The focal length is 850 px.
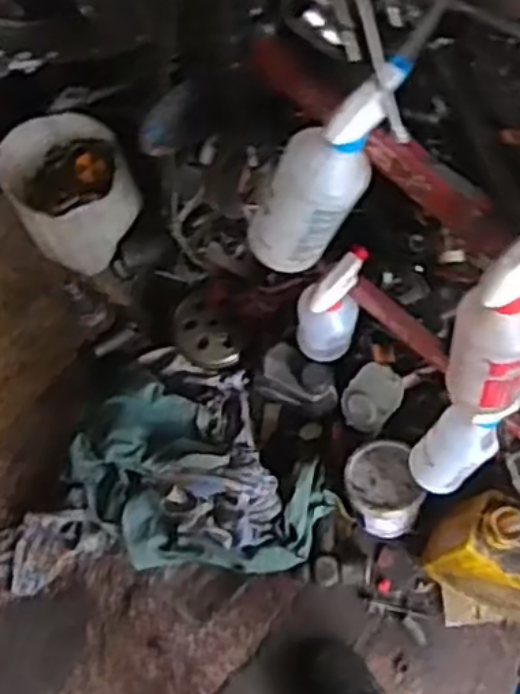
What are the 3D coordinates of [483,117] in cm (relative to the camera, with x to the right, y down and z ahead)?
(18.7, -19.1, 70.9)

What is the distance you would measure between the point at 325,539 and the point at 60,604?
0.428 meters

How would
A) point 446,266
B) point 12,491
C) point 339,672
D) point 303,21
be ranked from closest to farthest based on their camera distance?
point 303,21 < point 446,266 < point 339,672 < point 12,491

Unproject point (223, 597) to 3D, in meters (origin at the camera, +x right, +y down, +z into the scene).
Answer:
(-0.057, 0.393, 1.325)

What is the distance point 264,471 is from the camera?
4.177 feet

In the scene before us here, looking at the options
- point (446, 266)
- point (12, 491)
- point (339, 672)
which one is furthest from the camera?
point (12, 491)

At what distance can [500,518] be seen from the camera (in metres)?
1.053

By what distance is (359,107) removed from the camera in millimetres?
645

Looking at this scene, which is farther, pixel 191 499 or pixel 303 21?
pixel 191 499

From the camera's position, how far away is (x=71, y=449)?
4.346ft

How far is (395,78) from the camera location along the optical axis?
0.664 meters

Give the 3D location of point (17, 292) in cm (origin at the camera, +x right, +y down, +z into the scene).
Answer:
(-41.9, -9.3, 149.6)

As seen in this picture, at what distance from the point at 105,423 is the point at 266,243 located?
0.640 meters

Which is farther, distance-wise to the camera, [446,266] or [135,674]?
[135,674]

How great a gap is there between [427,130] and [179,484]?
70.1 centimetres

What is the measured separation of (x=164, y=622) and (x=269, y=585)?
17.5cm

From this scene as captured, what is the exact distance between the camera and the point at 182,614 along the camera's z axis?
133.6 cm

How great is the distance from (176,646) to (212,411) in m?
0.368

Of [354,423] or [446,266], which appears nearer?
[446,266]

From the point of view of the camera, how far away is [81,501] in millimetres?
1324

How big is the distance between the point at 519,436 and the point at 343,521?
422 millimetres

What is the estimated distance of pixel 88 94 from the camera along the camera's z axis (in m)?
1.153

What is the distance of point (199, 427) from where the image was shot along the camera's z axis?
1.306 meters
